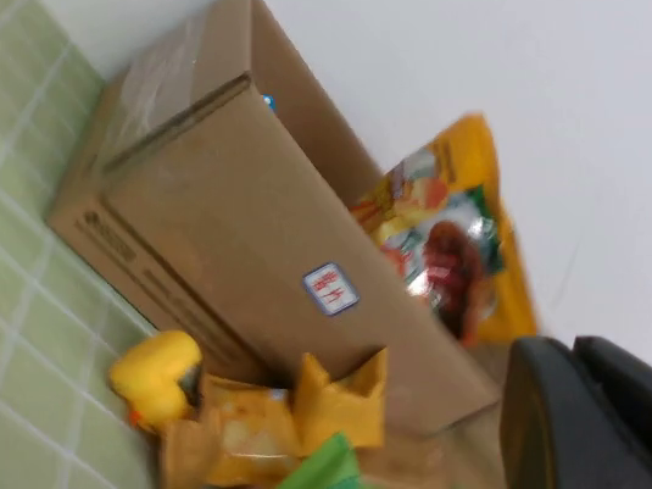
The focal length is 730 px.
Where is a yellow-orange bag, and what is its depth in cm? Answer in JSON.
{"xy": [435, 217], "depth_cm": 54.0}
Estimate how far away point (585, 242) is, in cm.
73.4
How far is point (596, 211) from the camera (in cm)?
71.8
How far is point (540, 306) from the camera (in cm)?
77.1
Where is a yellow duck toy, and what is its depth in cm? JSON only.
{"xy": [149, 373], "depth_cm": 40.5}
